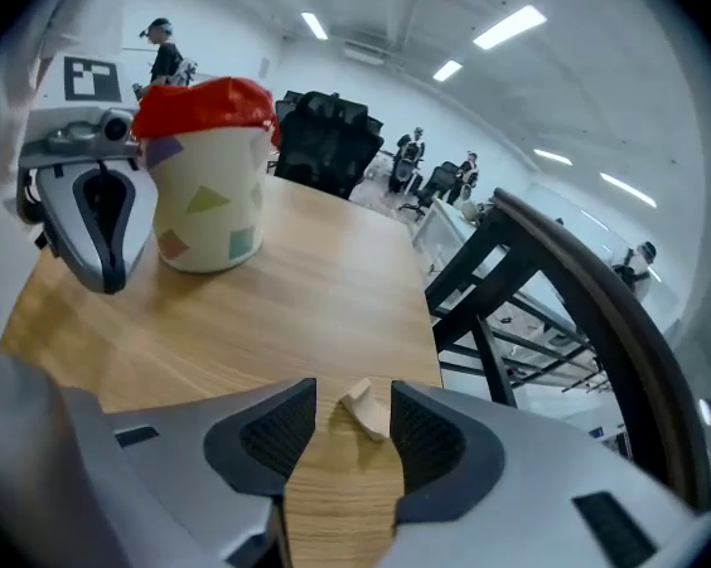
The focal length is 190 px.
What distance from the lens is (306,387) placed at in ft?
0.276

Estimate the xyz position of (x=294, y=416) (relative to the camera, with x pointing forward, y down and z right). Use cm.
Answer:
(7.2, 5.9, -2.7)

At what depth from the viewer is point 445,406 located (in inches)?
2.30

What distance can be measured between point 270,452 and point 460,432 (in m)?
0.069

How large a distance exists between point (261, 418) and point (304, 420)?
1.44 inches

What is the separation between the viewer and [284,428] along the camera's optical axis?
0.064m

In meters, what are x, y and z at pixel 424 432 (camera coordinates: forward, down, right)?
(0.062, 0.059, 0.028)

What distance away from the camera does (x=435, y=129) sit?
11.634 ft

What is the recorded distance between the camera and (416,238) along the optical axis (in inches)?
66.02

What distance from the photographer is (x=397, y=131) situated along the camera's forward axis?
3588mm

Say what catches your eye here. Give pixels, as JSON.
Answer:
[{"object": "small wooden toy block", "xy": [362, 409]}]

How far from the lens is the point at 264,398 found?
63 millimetres

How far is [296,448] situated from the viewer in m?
0.072

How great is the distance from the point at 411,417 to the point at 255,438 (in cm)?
6.3
